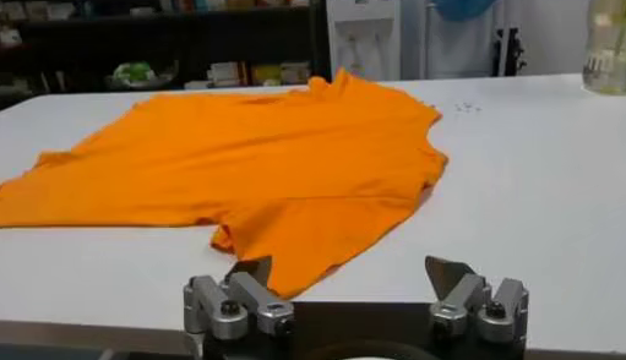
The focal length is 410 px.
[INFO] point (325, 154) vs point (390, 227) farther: point (325, 154)
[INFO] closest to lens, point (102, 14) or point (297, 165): point (297, 165)
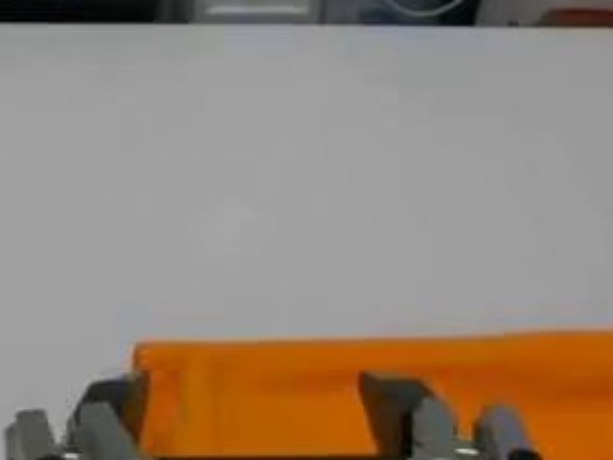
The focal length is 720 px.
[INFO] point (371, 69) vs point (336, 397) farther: point (371, 69)
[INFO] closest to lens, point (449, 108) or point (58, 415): point (58, 415)
